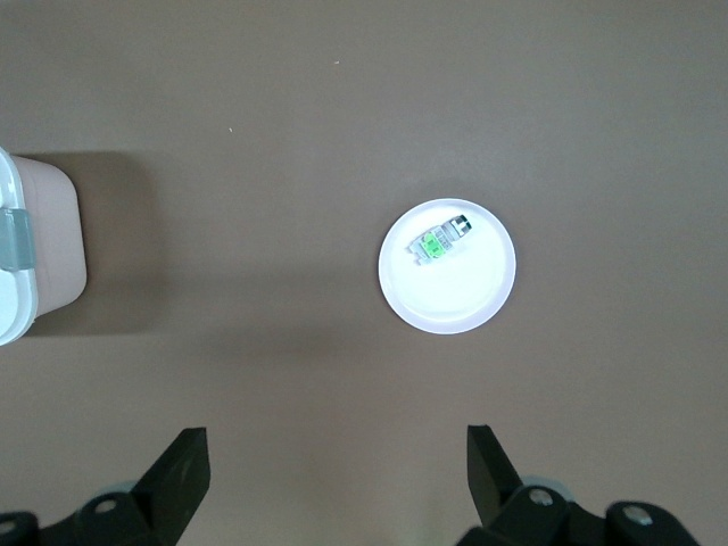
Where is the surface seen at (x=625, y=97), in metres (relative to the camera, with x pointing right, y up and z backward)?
(0.338, 0.232, -0.570)

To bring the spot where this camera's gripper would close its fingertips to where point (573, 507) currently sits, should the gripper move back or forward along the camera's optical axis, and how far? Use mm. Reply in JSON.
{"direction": "back", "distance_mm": 59}

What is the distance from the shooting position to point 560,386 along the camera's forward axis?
62.7 centimetres

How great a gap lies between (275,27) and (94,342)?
511mm

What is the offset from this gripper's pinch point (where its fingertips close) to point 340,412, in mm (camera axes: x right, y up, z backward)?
(-27, -141, -479)

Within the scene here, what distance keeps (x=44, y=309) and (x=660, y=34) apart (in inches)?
33.01

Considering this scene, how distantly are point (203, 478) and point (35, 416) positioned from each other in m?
0.70

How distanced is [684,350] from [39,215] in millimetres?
852

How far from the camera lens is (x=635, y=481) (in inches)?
25.37

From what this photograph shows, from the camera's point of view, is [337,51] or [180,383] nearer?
[337,51]

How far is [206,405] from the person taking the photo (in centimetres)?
64.7

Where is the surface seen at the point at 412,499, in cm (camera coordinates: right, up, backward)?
(6.9, -33.9, -65.9)

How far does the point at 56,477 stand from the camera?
671 mm

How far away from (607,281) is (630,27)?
1.079 feet

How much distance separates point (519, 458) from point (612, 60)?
0.56 meters

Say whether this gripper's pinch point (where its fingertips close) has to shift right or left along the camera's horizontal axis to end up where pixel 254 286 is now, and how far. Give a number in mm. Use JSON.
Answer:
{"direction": "left", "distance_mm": 147}

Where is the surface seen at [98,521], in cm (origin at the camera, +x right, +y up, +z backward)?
(-6.1, -5.6, -9.9)

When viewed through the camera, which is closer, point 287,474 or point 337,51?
point 337,51

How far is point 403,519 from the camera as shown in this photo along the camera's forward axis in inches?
26.15

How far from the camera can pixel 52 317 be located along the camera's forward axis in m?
0.64

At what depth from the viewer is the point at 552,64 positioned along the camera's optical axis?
56.7cm

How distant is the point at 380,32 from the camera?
56.8 centimetres

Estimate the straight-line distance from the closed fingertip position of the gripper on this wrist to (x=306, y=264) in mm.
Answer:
462

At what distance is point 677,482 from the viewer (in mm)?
643
